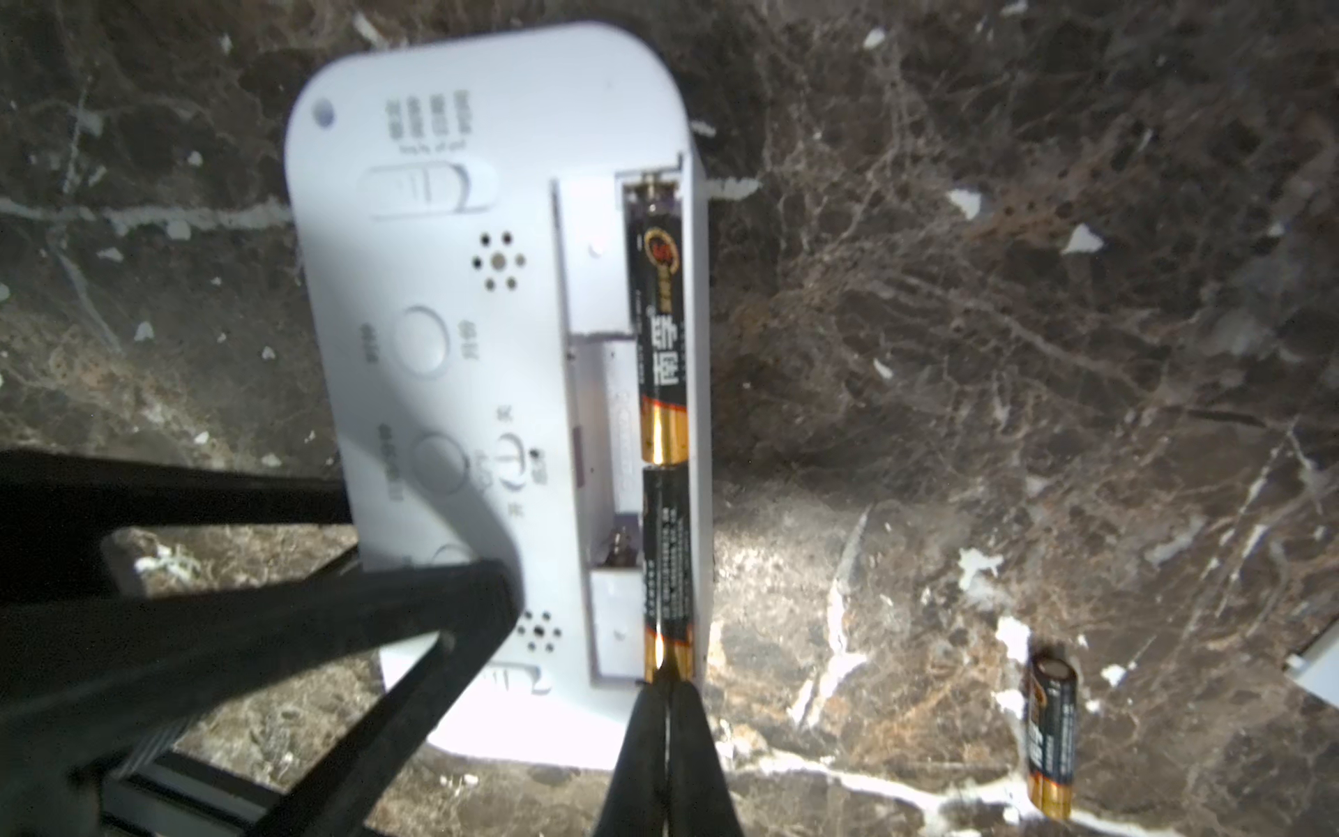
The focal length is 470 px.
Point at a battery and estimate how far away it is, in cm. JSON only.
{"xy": [667, 545], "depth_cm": 9.2}
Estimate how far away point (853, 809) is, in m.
0.155
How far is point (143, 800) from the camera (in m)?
0.202
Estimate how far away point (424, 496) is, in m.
0.097
